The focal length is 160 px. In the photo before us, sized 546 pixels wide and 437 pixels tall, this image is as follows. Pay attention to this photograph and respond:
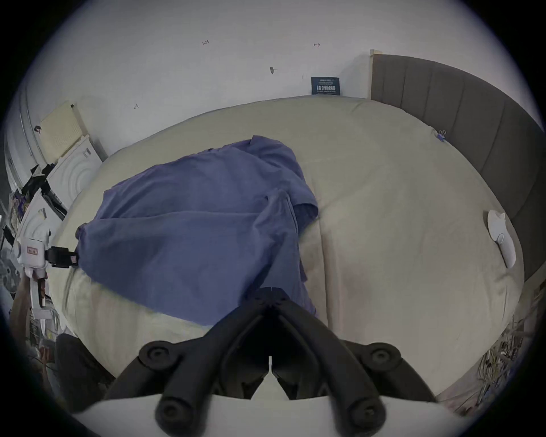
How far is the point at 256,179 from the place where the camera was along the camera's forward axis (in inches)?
9.37

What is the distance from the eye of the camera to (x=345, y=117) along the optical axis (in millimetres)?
421

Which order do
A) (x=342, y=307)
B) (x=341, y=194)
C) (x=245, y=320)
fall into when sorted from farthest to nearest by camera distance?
(x=341, y=194) > (x=342, y=307) > (x=245, y=320)

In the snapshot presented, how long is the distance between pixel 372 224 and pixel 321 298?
4.53 inches

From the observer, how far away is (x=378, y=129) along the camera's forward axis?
0.34 meters

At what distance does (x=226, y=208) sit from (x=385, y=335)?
0.803ft

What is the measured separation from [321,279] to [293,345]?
106 millimetres

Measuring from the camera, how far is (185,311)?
0.505 feet

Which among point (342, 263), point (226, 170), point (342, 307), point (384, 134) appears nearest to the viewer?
point (342, 307)

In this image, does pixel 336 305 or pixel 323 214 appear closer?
pixel 336 305

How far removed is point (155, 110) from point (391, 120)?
133.2cm

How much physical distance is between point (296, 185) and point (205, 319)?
19.9cm

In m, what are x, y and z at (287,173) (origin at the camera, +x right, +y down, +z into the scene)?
(0.022, -0.066, 0.227)

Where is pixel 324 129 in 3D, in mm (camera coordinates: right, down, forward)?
(136, -236, 370)

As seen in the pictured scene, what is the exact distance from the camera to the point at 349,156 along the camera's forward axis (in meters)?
0.28

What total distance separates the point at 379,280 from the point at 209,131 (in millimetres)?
619

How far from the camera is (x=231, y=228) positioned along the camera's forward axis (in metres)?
0.19

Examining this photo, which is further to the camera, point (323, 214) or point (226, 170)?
point (226, 170)

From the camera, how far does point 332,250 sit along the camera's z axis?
0.576 ft

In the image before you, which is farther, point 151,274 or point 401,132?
point 401,132

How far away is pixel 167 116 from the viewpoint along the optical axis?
2.650 feet

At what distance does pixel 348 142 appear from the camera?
0.31m

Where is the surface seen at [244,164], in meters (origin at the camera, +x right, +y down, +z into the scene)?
(-0.049, -0.093, 0.261)
